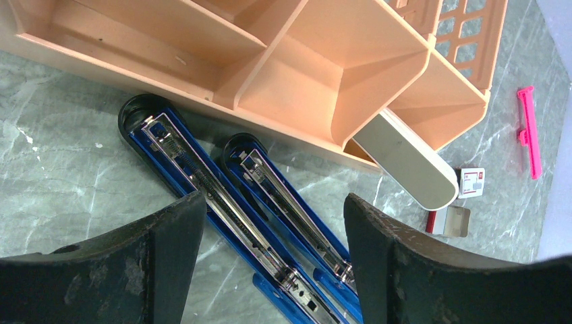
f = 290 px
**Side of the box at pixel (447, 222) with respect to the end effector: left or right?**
right

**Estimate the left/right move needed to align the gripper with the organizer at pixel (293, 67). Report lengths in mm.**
10 to the right

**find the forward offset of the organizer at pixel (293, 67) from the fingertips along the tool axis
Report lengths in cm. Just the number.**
7.9

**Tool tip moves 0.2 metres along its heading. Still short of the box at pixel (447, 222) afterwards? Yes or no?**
no

